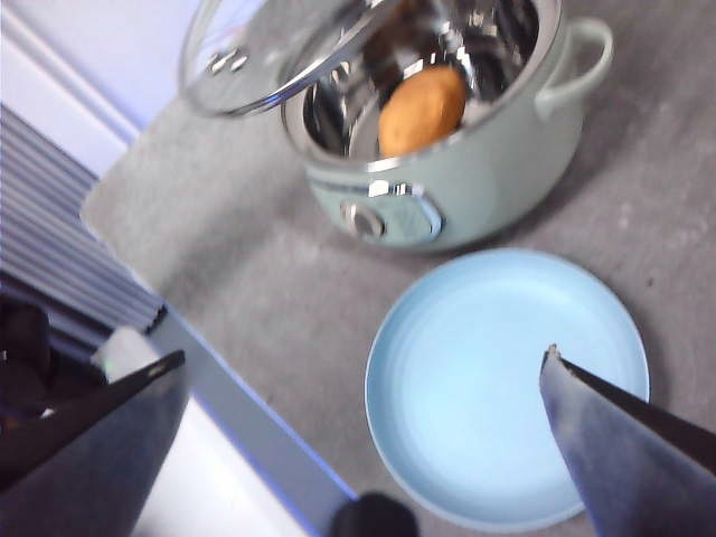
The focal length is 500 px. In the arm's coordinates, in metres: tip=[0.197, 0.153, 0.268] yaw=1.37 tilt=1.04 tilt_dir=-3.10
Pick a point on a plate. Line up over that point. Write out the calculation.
Plate: pixel (503, 382)
Where the gripper would land: (510, 520)
Error right in the picture ≈ 0.010 m
Error up in the picture ≈ 0.093 m
Picture right, in the arm's axes = (cos(yaw), sin(yaw)) = (cos(1.37), sin(1.37)) = (0.199, 0.980)
Picture up, in the arm's axes = (-sin(yaw), cos(yaw)) = (-0.980, 0.199)
Move = error right × picture right + error up × picture up = 0.010 × (0.199, 0.980) + 0.093 × (-0.980, 0.199) = (-0.089, 0.028) m
New position = tip + move = (0.197, 0.153) + (-0.089, 0.028) = (0.108, 0.181) m
Distance to move = √((-0.089)² + 0.028²) = 0.093 m
Lined up before moving (within 0.02 m)? 0.093 ≥ 0.02, so no
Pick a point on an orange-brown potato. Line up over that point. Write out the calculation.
Orange-brown potato: pixel (422, 109)
Where the gripper would land: (510, 520)
Error right in the picture ≈ -0.009 m
Error up in the picture ≈ 0.291 m
Picture right, in the arm's axes = (cos(yaw), sin(yaw)) = (cos(1.37), sin(1.37)) = (0.199, 0.980)
Picture up, in the arm's axes = (-sin(yaw), cos(yaw)) = (-0.980, 0.199)
Move = error right × picture right + error up × picture up = -0.009 × (0.199, 0.980) + 0.291 × (-0.980, 0.199) = (-0.287, 0.049) m
New position = tip + move = (0.197, 0.153) + (-0.287, 0.049) = (-0.090, 0.202) m
Distance to move = √((-0.287)² + 0.049²) = 0.291 m
Lined up before moving (within 0.02 m)? 0.291 ≥ 0.02, so no
